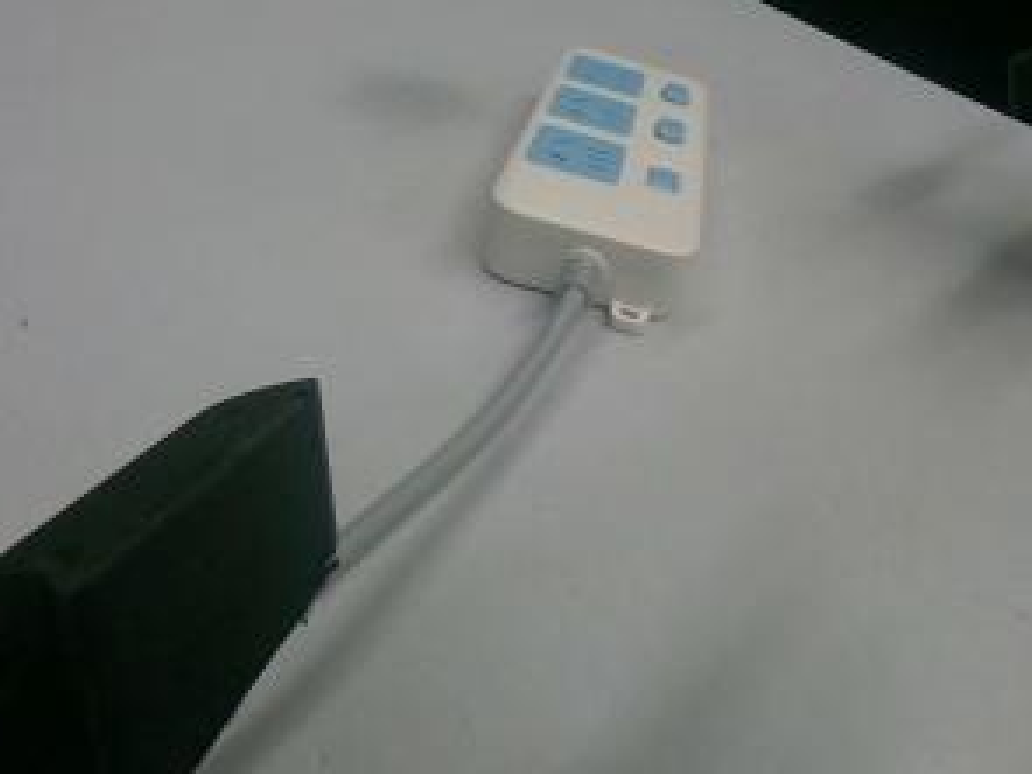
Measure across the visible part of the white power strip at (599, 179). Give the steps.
Physical size ≈ 7.1 cm
Edge pixels: (518, 143), (697, 222)
Apparent size = sqrt((697 - 518)^2 + (222 - 143)^2) = 196 px
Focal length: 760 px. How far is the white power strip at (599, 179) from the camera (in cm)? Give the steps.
Distance = focal length * physical size / apparent size = 760 * 7.1 / 196 = 27.5 cm
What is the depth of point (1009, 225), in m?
0.396
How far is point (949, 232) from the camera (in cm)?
37.1
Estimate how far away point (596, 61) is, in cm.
35.4
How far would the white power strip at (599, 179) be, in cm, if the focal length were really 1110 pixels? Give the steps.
Distance = focal length * physical size / apparent size = 1110 * 7.1 / 196 = 40.2 cm
